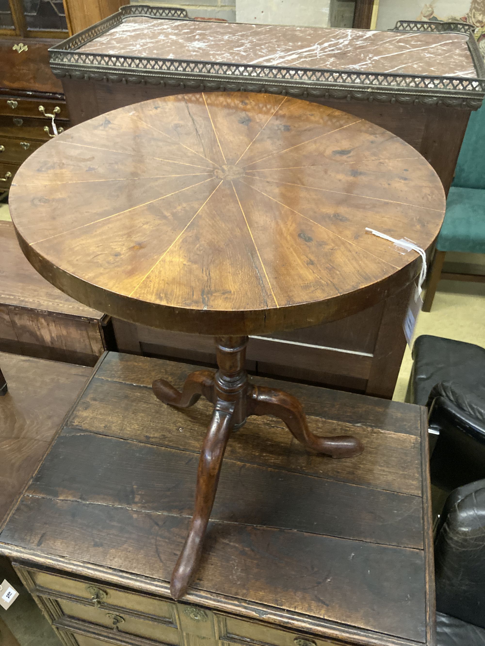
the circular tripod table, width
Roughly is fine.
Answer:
57 cm.
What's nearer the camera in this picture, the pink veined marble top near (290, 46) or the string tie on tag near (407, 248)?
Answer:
The string tie on tag.
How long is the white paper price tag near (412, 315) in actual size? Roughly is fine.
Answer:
9 cm.
